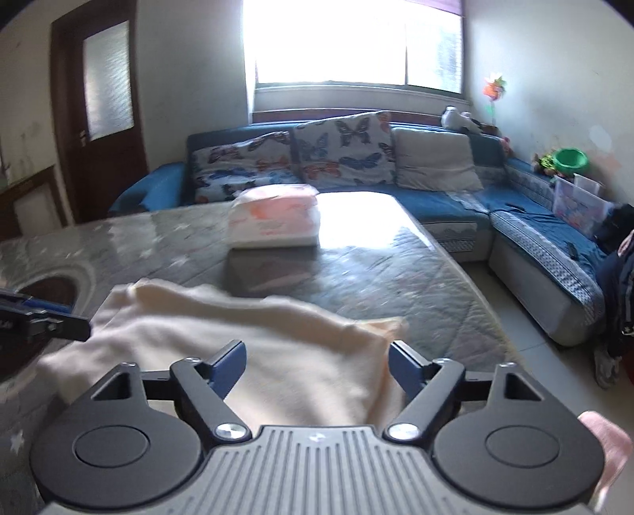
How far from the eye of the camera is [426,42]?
2.065m

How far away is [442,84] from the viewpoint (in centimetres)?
231.4

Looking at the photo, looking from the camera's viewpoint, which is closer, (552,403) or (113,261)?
(552,403)

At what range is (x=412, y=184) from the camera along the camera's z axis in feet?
5.514

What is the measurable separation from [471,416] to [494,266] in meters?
1.681

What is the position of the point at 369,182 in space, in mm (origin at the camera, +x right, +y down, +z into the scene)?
(313, -556, 1701)

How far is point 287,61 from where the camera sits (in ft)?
6.863

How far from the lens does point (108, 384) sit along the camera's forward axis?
2.54 inches

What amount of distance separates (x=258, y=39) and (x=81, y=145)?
5.840 feet

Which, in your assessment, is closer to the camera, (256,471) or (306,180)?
(256,471)

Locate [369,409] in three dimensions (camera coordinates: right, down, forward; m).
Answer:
(0.032, 0.084, 0.168)

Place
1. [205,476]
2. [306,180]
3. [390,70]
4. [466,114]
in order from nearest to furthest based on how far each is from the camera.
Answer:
1. [205,476]
2. [306,180]
3. [466,114]
4. [390,70]

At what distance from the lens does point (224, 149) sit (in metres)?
1.598

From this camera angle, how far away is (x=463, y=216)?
1367 mm

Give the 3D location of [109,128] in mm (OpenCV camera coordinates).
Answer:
(-1742, -1223, 1789)

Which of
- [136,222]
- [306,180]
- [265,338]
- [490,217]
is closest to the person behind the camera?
[265,338]

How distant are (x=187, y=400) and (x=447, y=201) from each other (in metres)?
1.684

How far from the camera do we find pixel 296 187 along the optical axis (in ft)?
1.251

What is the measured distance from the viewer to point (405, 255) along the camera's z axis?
353mm

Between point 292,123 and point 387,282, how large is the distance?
1800 mm

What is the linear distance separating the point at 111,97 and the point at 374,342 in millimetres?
2733

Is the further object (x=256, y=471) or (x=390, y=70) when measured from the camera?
(x=390, y=70)

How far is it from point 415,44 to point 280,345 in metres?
3.100
